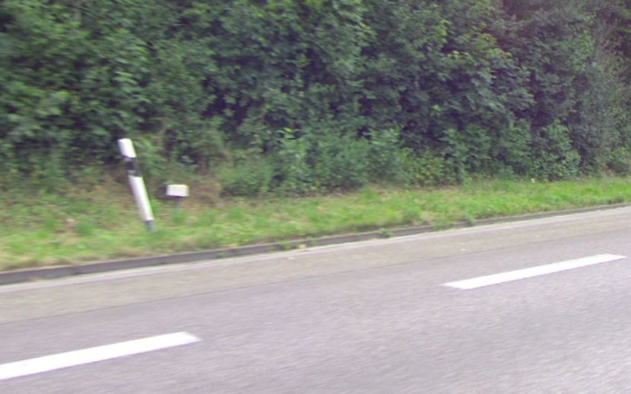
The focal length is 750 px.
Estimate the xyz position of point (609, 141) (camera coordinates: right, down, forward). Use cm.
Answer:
(770, -139, 1939)

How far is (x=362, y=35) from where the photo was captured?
15.0 meters

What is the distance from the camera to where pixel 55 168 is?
433 inches

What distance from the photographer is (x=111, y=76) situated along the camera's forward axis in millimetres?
11574

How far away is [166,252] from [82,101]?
3.59 m

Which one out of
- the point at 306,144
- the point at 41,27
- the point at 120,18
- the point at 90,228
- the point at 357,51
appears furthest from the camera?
the point at 357,51

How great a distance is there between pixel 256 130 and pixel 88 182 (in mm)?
3012

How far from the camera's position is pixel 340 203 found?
12696 mm

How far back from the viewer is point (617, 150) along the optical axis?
20.4 m

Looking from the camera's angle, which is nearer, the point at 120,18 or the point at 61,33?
the point at 61,33

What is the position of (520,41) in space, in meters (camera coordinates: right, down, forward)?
(4.72, -3.44, 16.97)

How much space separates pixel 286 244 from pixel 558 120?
10.8 metres

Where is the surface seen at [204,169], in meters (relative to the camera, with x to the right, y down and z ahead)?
(-1.85, -0.46, 12.60)

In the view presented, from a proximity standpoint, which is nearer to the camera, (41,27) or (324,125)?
(41,27)

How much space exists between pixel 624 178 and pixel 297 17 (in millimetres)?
10303

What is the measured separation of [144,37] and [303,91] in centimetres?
317

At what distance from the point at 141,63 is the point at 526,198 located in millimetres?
7313

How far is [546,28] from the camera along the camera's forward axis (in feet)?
58.1

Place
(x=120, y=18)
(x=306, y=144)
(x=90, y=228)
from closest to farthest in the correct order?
(x=90, y=228)
(x=120, y=18)
(x=306, y=144)

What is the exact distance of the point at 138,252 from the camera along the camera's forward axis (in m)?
8.65

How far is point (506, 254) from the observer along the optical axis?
9.24 metres

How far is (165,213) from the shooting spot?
10.9 metres

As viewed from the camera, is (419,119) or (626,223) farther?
(419,119)
